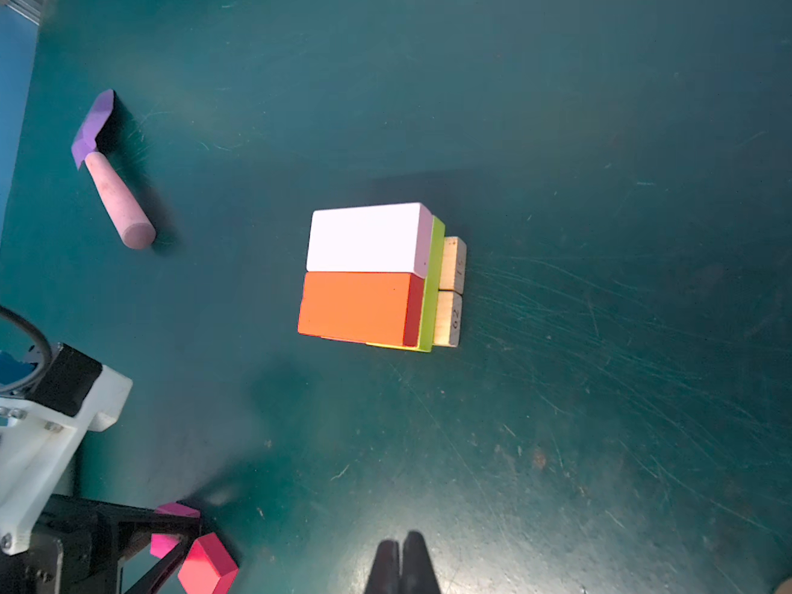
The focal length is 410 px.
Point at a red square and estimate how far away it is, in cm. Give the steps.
Pixel: (208, 573)
Endpoints: (184, 588), (230, 557)
Span in pixels = √((230 − 184)² + (588 − 557)²) = 55 px
True span ≈ 3.5 cm
Depth = focal length × true span ÷ span in pixels = 410 × 3.5 ÷ 55 = 26.1 cm
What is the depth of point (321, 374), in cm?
24.8
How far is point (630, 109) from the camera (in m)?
0.182
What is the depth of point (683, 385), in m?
0.161
